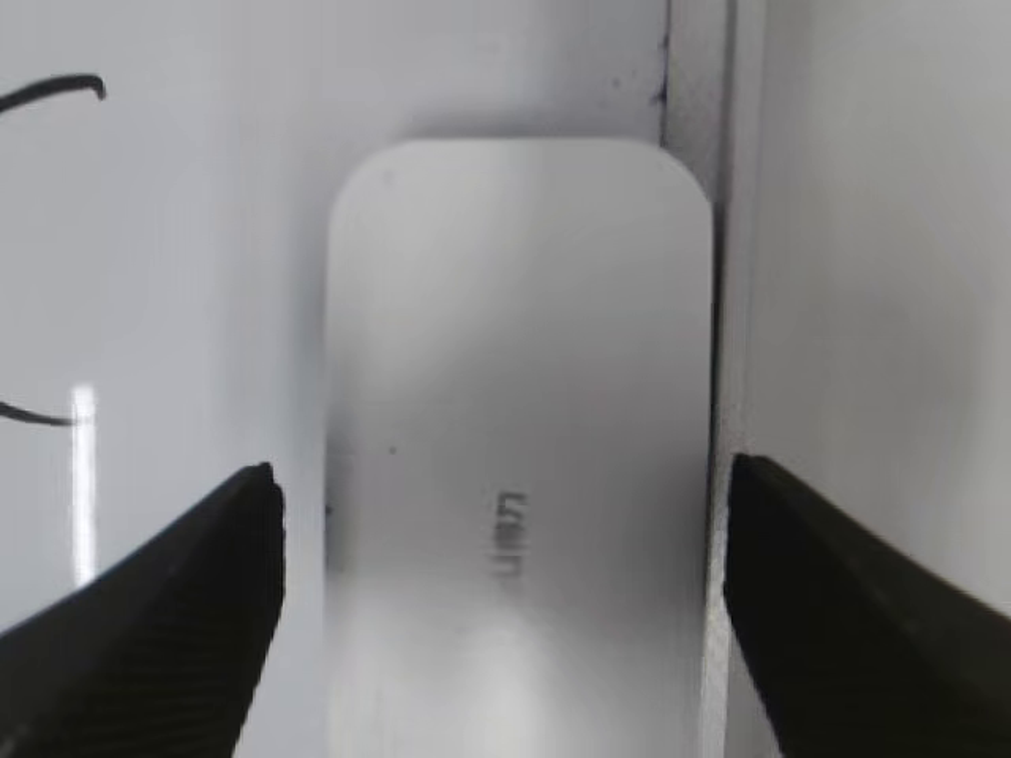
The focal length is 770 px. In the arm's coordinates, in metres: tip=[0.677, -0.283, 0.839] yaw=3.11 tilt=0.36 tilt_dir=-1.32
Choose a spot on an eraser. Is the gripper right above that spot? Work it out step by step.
Eraser: at (514, 395)
Where the gripper would land: (517, 459)
Offset right in the picture ≈ 0.001 m
Offset up in the picture ≈ 0.019 m
Picture right, in the arm's axes = (cos(yaw), sin(yaw)) = (cos(3.11), sin(3.11)) = (-1.000, 0.032)
Picture up, in the arm's axes = (-sin(yaw), cos(yaw)) = (-0.032, -1.000)
Move = offset right × picture right + offset up × picture up = 0.001 × (-1.000, 0.032) + 0.019 × (-0.032, -1.000) = (-0.002, -0.019) m
New position = tip + move = (0.677, -0.283) + (-0.002, -0.019) = (0.675, -0.302) m
Distance to move = √((-0.002)² + (-0.019)²) = 0.019 m
Lined up (within 0.02 m)? 0.019 < 0.02, so yes
